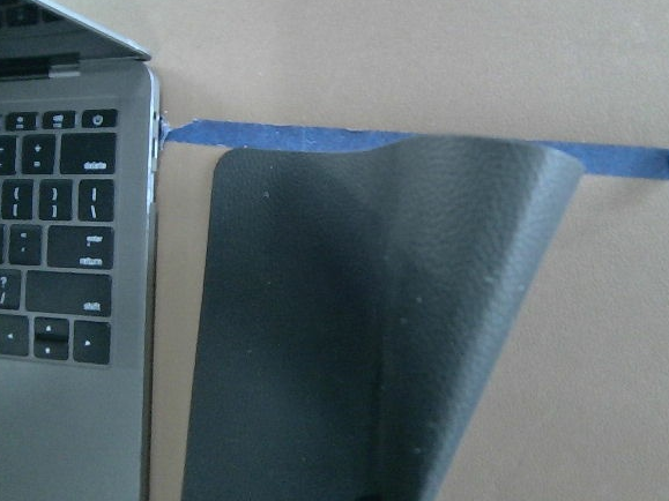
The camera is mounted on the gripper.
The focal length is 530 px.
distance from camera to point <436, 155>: 17.0 cm
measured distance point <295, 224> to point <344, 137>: 3.6 cm
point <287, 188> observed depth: 19.5 cm
